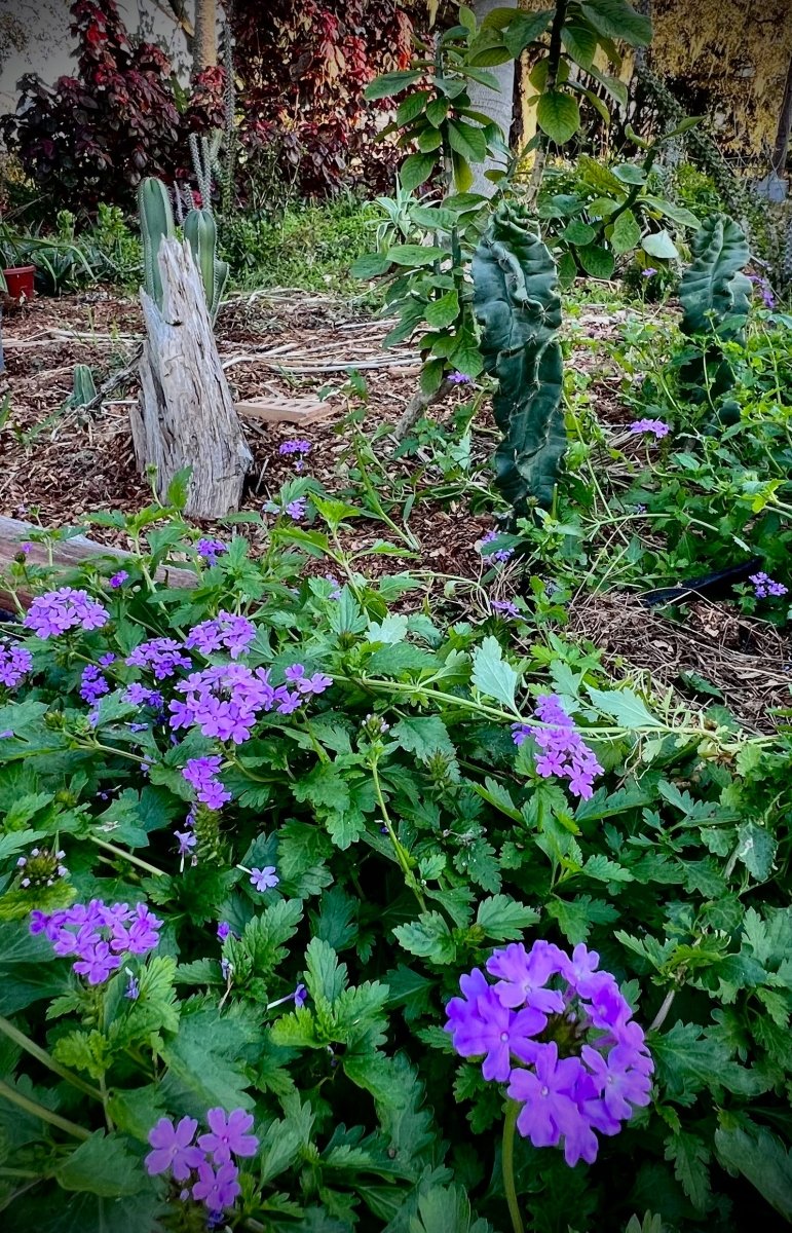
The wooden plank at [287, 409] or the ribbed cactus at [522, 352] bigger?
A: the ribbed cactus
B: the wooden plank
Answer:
A
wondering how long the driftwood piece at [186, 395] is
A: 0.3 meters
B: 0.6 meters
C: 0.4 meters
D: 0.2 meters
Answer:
B
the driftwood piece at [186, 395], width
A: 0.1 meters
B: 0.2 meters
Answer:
B
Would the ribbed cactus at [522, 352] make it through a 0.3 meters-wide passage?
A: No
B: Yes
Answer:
B
